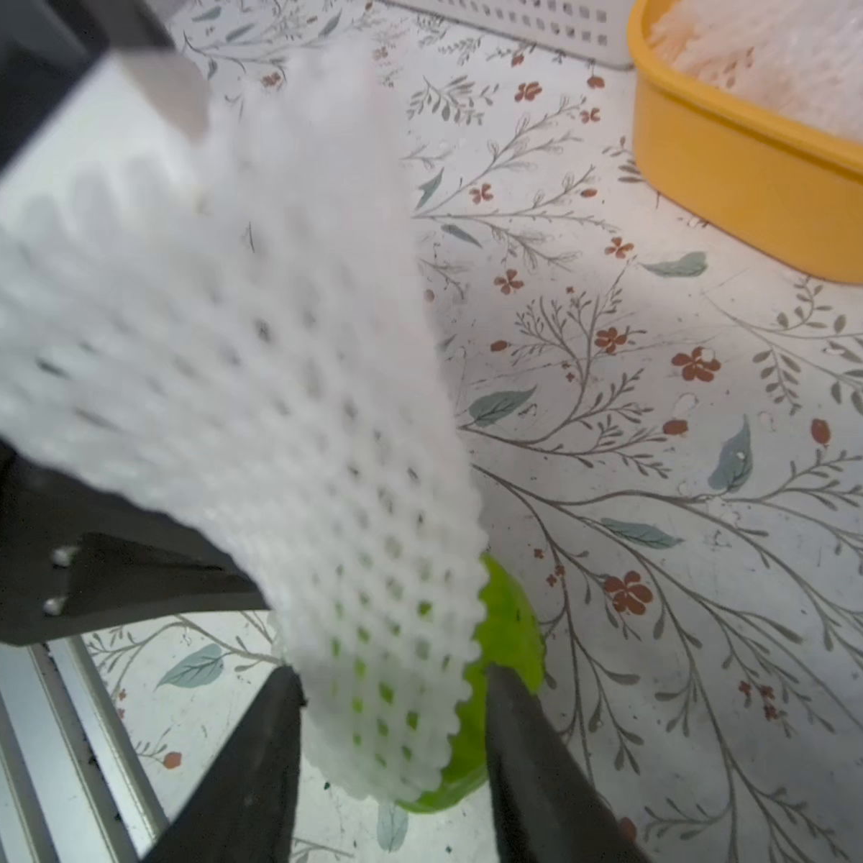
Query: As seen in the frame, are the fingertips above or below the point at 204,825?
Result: The fingertips appear above the point at 204,825 in the frame.
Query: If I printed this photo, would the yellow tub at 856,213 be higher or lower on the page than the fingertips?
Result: In the photo, the yellow tub at 856,213 appears higher than the fingertips.
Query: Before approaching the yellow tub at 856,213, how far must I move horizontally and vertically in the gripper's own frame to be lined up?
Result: It's 164 millimetres to the right and 73 millimetres up in the gripper's frame.
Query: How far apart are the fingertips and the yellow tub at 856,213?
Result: Something like 218 millimetres.
